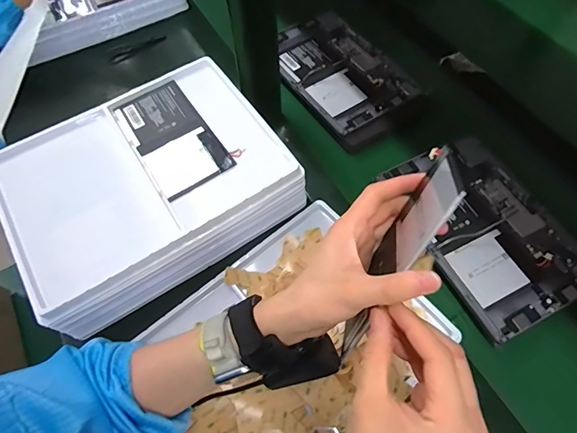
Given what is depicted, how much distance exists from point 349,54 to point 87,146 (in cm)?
42.7

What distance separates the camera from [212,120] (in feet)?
1.804

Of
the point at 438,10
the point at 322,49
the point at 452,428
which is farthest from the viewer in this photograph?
the point at 438,10

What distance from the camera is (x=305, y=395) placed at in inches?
16.89

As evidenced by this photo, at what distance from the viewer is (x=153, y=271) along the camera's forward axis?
46.5cm

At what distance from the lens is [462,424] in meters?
0.235

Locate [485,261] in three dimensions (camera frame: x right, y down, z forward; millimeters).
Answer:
(238, 54, 492)

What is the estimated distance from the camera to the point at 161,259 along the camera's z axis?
45.9cm

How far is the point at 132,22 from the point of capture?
0.768 metres

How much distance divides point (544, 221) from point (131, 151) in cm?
53.4

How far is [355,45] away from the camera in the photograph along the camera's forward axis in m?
0.694

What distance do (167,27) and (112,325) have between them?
1.778ft

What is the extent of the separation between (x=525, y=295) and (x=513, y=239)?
0.071 meters

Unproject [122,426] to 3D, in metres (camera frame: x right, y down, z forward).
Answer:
(-0.144, 0.182, 0.362)

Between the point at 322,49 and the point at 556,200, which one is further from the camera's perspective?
the point at 322,49

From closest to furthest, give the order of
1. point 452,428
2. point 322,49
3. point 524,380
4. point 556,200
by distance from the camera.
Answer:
point 452,428, point 556,200, point 322,49, point 524,380

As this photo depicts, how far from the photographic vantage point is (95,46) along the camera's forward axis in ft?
2.508

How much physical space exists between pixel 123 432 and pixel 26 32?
0.608m

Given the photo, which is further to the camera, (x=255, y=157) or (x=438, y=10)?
(x=438, y=10)

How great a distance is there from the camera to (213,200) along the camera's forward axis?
48.0 cm

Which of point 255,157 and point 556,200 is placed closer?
point 255,157

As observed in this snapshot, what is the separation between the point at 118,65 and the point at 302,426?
66.9cm

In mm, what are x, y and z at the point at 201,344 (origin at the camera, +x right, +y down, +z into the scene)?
(-72, 106, 345)
